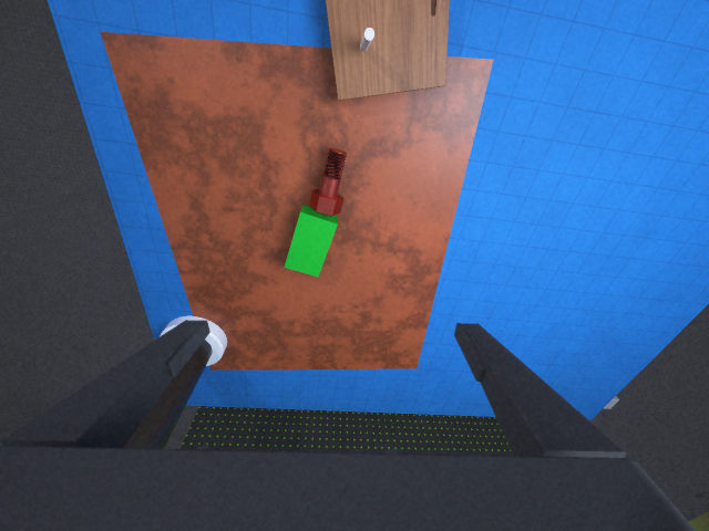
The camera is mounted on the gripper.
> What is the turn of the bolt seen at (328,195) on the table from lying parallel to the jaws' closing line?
Around 75 degrees.
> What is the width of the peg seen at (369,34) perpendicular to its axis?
Around 7 millimetres.
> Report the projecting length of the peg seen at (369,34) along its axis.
Around 49 millimetres.
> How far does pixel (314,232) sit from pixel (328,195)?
Around 47 millimetres.
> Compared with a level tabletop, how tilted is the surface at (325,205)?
Around 1 degree.
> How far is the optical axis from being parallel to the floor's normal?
Around 31 degrees.
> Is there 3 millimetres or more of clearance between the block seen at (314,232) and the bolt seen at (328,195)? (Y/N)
Y.
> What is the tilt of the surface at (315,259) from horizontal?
Around 0 degrees.
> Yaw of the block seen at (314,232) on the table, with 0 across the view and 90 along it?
Around 69 degrees.
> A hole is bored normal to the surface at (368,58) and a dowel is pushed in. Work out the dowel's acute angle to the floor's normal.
Around 0 degrees.
